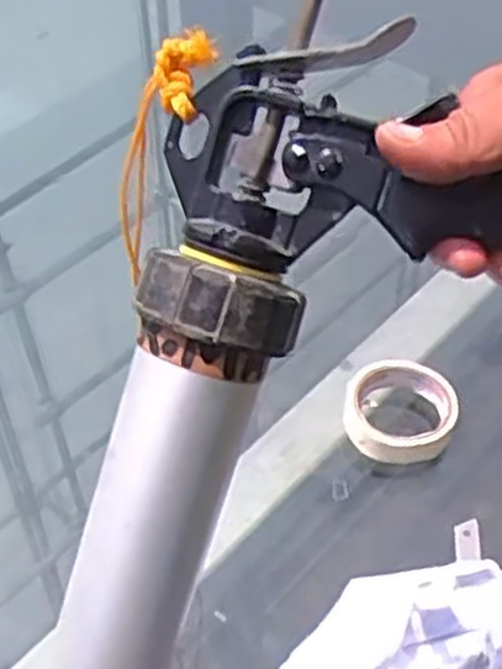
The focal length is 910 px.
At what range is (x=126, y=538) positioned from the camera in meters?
0.365

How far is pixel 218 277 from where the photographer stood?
1.128ft

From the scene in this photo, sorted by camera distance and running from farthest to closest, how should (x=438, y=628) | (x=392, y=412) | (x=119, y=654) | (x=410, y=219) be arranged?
(x=392, y=412) → (x=438, y=628) → (x=119, y=654) → (x=410, y=219)

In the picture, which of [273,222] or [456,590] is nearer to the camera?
[273,222]

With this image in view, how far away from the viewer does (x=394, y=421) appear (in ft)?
2.674

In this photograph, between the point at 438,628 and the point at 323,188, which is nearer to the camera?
the point at 323,188

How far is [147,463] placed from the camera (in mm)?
362

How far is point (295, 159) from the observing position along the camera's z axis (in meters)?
0.353

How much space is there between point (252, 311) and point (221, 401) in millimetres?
39

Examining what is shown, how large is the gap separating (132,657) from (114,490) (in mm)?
78

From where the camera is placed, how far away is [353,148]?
1.152ft

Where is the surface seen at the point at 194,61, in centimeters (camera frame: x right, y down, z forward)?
(-2.2, -10.7, 37.8)

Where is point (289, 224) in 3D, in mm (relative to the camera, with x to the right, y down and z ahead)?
(15, -42, 360)

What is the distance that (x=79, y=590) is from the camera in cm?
36.6

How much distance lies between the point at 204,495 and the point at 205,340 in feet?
0.229

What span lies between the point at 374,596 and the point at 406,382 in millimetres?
226

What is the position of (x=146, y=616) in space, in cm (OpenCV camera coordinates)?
(-4.5, 12.0, 37.8)

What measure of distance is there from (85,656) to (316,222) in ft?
0.663

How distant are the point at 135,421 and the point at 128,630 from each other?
92 millimetres

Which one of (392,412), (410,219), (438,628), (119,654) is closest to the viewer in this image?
(410,219)

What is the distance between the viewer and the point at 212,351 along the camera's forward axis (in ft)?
1.136

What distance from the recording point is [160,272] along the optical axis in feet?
1.146
